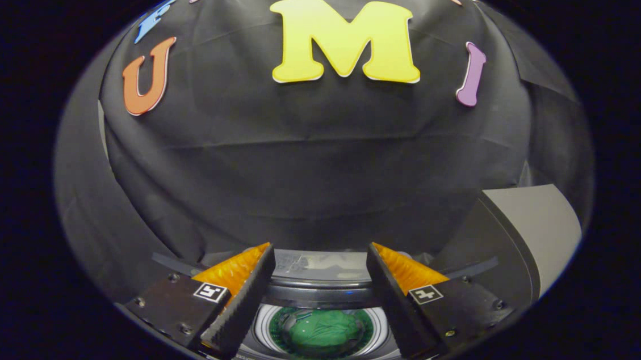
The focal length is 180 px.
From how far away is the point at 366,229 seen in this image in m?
0.662

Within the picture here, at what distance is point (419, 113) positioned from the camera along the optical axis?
1.317ft

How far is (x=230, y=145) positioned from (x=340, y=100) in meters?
0.306

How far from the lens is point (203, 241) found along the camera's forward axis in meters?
0.719

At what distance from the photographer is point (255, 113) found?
389mm

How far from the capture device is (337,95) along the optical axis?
0.374 meters

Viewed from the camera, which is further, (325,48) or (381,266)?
(325,48)

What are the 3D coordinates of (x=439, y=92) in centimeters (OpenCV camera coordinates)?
(32.2, -27.3, 35.8)

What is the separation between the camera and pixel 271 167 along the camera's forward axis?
18.97 inches

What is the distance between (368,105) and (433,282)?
419mm

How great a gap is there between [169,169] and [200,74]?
0.375 m

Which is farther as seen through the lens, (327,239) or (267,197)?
(327,239)

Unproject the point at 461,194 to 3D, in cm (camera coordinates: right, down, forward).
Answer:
(56.7, 7.3, 57.4)

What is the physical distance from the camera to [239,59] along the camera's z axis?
300 millimetres

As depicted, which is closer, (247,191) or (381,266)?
(381,266)

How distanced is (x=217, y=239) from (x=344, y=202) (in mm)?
614

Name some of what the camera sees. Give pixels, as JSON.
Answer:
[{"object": "green clothes", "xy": [323, 330]}, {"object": "raised lid", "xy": [321, 265]}, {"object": "washing machine", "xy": [321, 293]}]

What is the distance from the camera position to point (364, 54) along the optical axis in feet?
1.008
